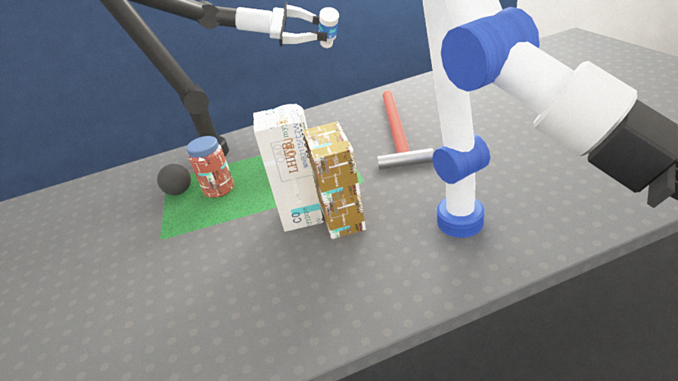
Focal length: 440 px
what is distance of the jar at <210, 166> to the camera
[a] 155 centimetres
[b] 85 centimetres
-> b
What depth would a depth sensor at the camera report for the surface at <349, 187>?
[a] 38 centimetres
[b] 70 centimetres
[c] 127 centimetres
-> b
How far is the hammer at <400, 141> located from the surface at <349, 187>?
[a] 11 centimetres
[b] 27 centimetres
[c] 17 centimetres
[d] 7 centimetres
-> b
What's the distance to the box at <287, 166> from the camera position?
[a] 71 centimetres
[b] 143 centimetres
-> a
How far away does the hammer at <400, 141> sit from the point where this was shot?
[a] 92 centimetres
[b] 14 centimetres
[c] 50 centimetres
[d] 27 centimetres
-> a
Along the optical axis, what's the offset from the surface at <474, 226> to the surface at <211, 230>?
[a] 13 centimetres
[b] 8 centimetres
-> a
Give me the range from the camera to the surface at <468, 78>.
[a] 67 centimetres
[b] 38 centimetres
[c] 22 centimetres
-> b
